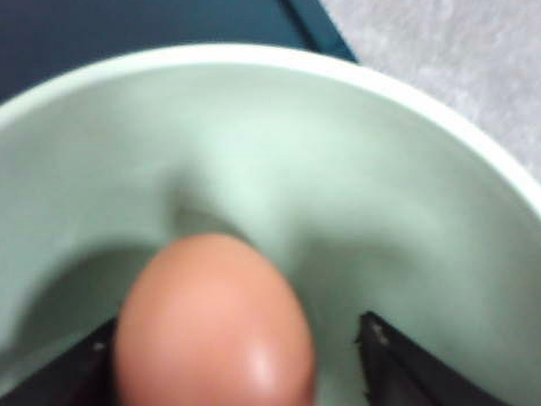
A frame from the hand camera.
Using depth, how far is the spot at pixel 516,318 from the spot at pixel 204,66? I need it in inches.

3.3 in.

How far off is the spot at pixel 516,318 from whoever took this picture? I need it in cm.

11.4 cm.

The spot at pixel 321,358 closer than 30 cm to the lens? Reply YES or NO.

YES.

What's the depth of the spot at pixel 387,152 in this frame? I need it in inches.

4.6 in.

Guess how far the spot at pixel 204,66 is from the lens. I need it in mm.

99 mm.

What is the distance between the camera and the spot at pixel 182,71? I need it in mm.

99 mm.

